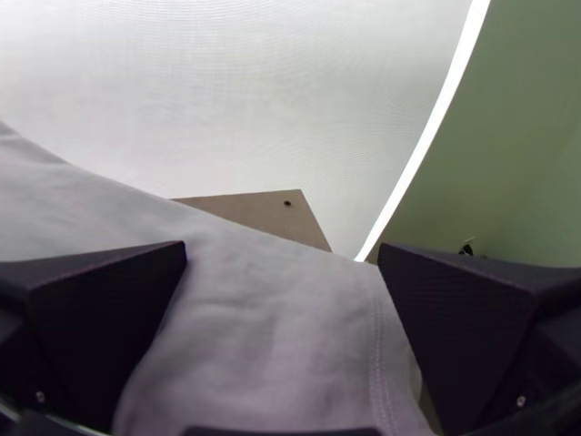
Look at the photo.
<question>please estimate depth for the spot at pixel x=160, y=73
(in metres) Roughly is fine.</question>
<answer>0.26 metres.</answer>
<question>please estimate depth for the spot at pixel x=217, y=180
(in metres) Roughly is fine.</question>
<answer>0.39 metres.</answer>
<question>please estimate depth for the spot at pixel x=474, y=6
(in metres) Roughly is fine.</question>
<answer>0.31 metres.</answer>
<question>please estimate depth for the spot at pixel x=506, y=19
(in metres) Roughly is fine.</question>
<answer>0.33 metres.</answer>
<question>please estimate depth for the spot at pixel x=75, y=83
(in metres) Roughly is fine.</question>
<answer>0.23 metres.</answer>
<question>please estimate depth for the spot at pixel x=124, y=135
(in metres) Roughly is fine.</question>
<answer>0.29 metres.</answer>
